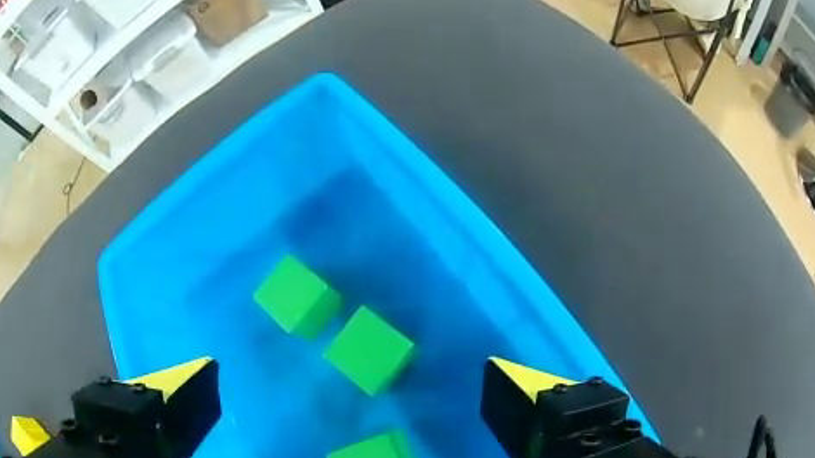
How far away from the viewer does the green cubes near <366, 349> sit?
About 15.3 cm.
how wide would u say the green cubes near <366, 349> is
It measures about 3.1 cm.
